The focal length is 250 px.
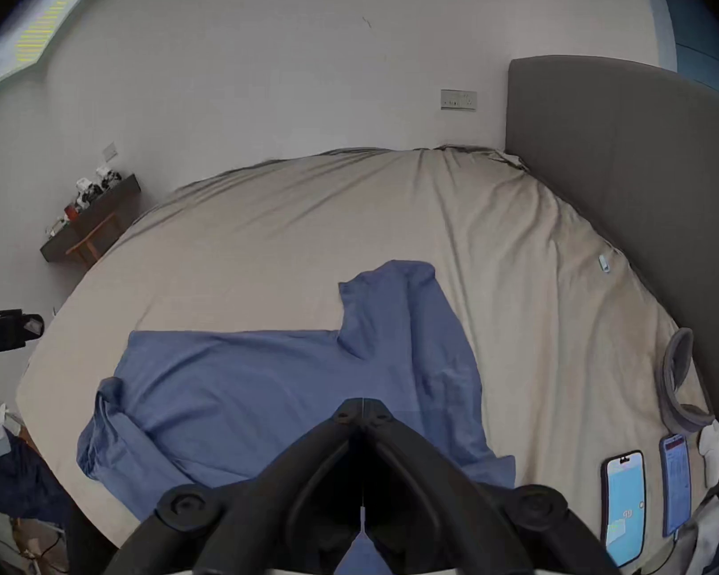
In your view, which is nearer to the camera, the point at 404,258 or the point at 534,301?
the point at 534,301

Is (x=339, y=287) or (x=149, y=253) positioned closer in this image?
(x=339, y=287)

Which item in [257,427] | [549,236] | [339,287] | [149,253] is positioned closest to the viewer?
[257,427]

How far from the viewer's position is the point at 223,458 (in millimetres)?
229

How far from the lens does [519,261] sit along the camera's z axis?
43.2cm

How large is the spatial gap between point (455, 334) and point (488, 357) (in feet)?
0.18

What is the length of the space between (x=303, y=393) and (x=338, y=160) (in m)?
1.02

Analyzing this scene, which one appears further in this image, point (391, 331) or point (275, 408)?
point (391, 331)

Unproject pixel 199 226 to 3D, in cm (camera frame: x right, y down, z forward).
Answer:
(-53.7, -21.1, 73.4)

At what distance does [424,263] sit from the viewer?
1.464ft

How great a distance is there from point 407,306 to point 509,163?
987 millimetres

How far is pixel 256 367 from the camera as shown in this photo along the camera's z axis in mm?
324

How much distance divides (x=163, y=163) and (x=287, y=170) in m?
0.96

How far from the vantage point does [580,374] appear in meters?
0.25

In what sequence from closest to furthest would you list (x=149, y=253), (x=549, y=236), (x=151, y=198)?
1. (x=549, y=236)
2. (x=149, y=253)
3. (x=151, y=198)

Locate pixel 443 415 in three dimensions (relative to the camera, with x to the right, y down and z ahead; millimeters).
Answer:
(95, 143, 251)

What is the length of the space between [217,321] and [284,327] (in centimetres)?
14.0

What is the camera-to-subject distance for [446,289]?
403 millimetres

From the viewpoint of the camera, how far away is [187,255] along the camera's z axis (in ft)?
1.97

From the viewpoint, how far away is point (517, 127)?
2.783 feet

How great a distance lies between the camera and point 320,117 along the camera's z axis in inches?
41.16

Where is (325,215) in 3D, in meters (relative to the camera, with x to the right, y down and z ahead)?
(-0.089, -0.187, 0.641)

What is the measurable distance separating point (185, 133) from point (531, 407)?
178.1 cm
